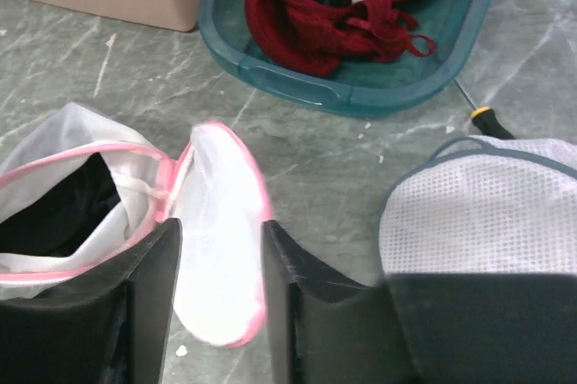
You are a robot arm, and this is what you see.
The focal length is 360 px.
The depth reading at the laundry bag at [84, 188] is 321 mm.
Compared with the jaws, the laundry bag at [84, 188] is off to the left.
